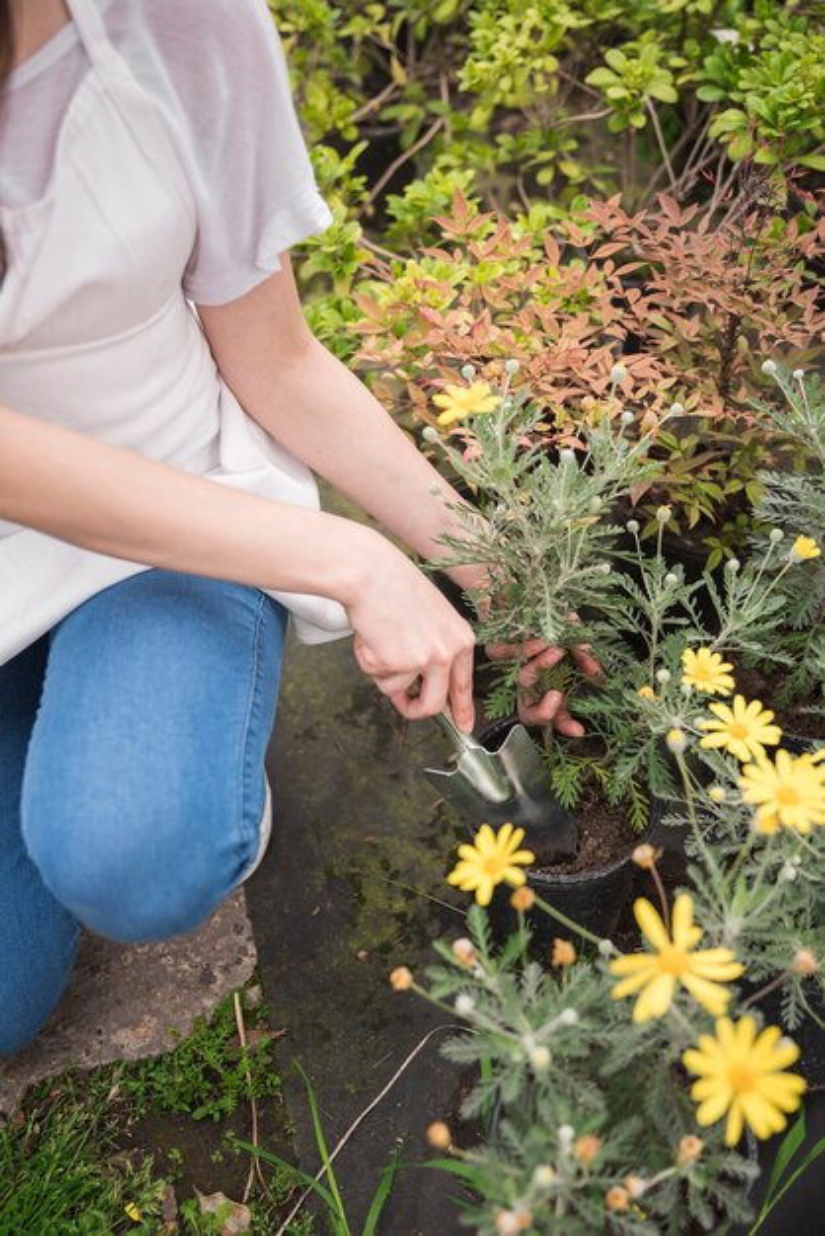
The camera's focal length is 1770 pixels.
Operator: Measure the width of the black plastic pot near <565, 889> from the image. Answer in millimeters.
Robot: I'd put it at 138 mm.
